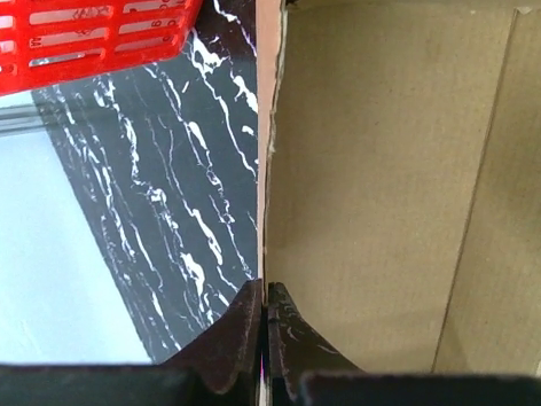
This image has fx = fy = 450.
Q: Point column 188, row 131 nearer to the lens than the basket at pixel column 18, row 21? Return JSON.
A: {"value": false}
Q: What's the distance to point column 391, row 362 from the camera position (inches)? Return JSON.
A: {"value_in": 8.2}
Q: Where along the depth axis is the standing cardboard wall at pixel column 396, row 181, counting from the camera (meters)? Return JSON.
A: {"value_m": 0.173}
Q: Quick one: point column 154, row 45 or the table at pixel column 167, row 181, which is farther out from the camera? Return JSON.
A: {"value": "table at pixel column 167, row 181"}
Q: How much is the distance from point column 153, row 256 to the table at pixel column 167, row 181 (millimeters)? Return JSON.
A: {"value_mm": 108}
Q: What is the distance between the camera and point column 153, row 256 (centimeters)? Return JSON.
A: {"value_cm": 47.2}
